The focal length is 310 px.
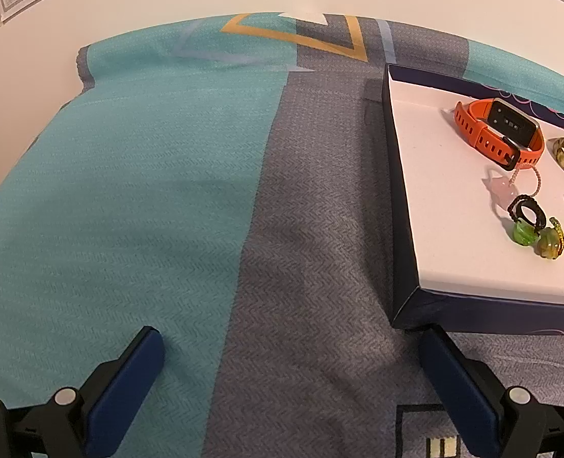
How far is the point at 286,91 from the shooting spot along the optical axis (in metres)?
0.222

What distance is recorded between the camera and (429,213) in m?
0.143

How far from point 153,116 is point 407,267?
211 millimetres

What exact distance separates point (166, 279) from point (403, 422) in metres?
0.110

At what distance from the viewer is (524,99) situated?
0.178m

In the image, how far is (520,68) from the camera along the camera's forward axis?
0.219 metres

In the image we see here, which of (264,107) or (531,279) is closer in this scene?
(531,279)

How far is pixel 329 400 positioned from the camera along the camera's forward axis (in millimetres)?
95

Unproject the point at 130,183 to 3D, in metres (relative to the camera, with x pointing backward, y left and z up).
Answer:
(-0.169, 0.090, 0.027)

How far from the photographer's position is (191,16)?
0.267 m

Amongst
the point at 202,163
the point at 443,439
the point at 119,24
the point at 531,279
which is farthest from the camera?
the point at 119,24

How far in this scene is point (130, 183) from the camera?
169 mm

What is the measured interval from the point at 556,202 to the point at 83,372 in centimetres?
27.7

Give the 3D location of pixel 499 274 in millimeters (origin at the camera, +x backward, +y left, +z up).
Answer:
(-120, -101, -20)

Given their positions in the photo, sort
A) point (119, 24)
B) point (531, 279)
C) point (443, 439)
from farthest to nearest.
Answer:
point (119, 24)
point (531, 279)
point (443, 439)

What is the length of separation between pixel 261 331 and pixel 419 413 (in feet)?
0.218

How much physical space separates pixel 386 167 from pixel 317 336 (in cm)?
10.2

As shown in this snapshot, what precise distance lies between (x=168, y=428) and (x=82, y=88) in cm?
43.0

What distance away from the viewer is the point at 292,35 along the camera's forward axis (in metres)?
0.257

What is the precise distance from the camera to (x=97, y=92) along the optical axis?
0.273 m

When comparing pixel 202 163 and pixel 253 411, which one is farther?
pixel 202 163

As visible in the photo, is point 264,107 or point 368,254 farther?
point 264,107

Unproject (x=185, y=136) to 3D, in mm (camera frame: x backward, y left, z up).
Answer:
(-195, 64, 62)
